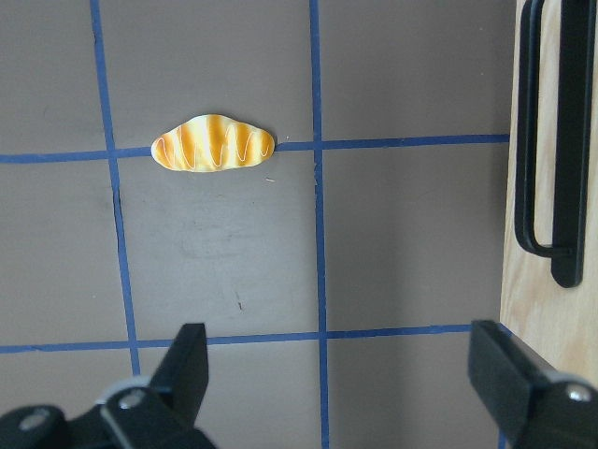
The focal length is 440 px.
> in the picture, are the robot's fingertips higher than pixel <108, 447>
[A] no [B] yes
B
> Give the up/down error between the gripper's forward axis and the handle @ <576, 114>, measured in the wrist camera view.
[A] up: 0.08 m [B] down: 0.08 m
A
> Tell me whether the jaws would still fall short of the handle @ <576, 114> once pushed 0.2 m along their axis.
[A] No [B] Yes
A
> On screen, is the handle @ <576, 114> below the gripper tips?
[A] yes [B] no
B
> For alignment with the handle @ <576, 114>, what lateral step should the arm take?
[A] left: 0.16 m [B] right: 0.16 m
B
